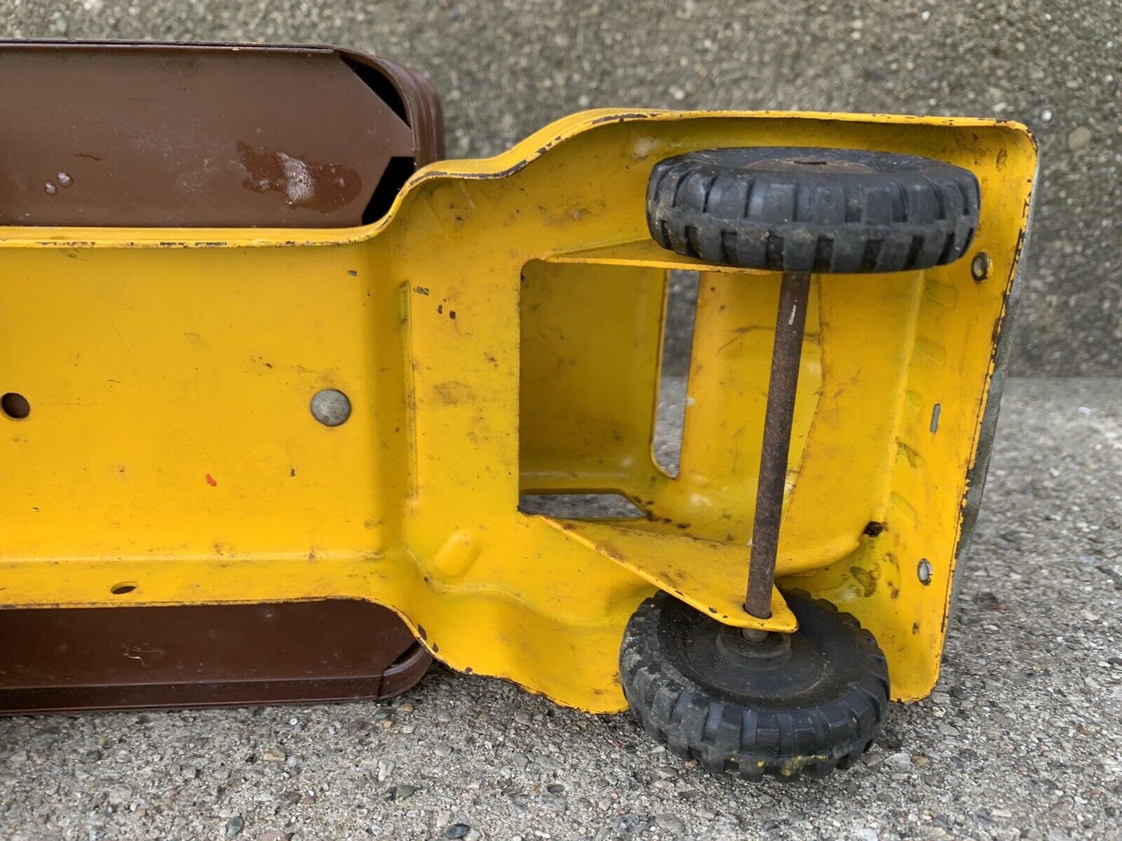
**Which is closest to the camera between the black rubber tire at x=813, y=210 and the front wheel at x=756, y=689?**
In the depth comparison of the black rubber tire at x=813, y=210 and the front wheel at x=756, y=689, the closer one is the black rubber tire.

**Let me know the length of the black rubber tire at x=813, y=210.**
The span of the black rubber tire at x=813, y=210 along its longest direction is 4.4cm.

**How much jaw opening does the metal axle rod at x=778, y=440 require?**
In reality, the metal axle rod at x=778, y=440 is 0.4cm wide.

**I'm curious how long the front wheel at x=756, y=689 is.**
In the real world, the longest dimension of the front wheel at x=756, y=689 is about 4.1cm.

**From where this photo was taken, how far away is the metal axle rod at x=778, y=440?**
From where the picture was taken, the metal axle rod at x=778, y=440 is about 19.0cm away.

